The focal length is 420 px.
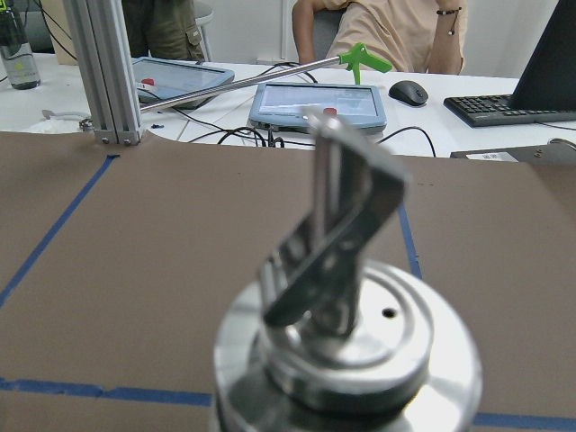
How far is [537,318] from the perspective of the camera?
39.1 centimetres

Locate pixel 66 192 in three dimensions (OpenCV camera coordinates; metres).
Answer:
(-0.281, -0.028, 0.525)

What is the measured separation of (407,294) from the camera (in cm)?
18.4

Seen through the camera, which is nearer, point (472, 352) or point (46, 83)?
point (472, 352)

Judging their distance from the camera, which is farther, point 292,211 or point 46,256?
point 292,211

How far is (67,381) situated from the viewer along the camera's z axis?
32.6 cm

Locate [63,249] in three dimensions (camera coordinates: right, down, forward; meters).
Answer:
(-0.241, 0.037, 0.443)

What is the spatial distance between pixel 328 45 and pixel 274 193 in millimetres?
1271

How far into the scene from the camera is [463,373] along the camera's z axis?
6.70 inches

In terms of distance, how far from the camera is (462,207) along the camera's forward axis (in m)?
0.527

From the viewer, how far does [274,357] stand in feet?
0.530

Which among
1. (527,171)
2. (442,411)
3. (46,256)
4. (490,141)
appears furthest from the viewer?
(490,141)

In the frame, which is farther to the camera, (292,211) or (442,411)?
(292,211)

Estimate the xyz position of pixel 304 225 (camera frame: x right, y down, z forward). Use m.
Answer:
(0.006, 0.004, 0.158)

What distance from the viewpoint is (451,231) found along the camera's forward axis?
1.603ft

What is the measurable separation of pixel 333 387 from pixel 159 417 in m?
0.209

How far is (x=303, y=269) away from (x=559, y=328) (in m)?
0.345

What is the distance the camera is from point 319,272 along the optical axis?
0.498 ft

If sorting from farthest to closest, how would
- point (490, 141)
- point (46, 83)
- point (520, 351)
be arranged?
1. point (46, 83)
2. point (490, 141)
3. point (520, 351)

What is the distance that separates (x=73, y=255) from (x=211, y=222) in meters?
0.149

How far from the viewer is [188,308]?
38.7 centimetres

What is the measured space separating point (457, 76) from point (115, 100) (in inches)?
39.65

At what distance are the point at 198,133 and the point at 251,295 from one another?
72.1 cm
